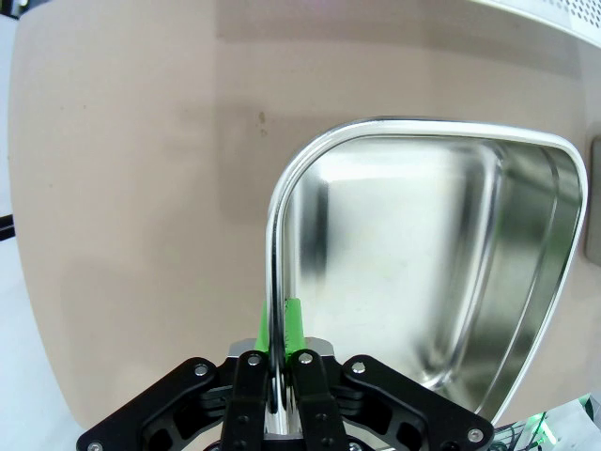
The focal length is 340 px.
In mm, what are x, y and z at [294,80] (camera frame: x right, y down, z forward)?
(-5, -137, 291)

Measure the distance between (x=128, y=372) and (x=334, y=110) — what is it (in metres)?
0.39

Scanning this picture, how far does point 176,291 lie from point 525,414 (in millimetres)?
547

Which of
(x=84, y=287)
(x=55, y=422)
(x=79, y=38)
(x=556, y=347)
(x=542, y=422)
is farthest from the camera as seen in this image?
(x=55, y=422)

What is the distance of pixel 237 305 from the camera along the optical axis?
343 millimetres

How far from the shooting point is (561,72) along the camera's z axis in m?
0.28

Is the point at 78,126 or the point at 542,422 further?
the point at 542,422

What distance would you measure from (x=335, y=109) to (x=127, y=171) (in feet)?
0.70

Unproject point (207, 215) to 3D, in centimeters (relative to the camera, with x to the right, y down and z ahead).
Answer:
(-9.0, -1.4, 32.0)

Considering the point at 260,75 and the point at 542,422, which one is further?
the point at 542,422

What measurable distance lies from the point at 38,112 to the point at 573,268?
68.1 centimetres

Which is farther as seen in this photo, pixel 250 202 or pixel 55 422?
pixel 55 422

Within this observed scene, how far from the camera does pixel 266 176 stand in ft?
1.02

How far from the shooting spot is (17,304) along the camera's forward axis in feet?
2.18

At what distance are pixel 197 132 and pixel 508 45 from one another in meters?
0.34

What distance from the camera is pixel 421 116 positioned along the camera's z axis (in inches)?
11.81

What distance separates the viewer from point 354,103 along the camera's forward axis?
11.70 inches

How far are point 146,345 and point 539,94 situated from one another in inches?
20.98

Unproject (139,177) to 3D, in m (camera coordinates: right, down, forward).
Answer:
(-0.159, -0.053, 0.309)

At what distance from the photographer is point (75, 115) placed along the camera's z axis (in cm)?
29.1

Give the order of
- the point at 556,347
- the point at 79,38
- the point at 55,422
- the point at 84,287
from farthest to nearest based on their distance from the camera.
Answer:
the point at 55,422
the point at 556,347
the point at 84,287
the point at 79,38

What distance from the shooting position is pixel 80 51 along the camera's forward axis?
0.27 m

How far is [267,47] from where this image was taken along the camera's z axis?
28.3 cm
